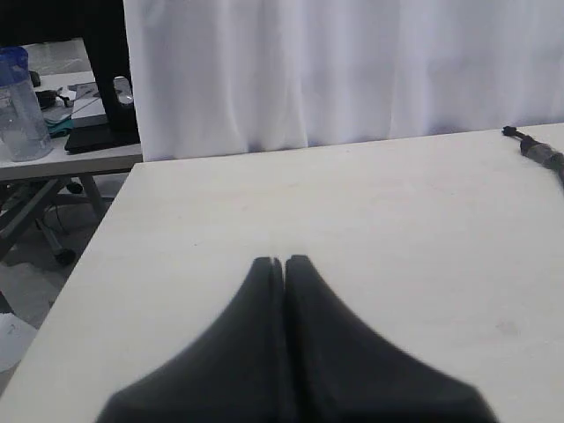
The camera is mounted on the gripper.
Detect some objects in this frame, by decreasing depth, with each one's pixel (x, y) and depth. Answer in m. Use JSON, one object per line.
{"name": "clear plastic bottle", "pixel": [24, 130], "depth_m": 0.713}
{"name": "black monitor", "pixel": [100, 24], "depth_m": 0.669}
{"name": "white curtain", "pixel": [210, 77], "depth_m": 0.609}
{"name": "black cable connector", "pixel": [544, 154], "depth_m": 0.560}

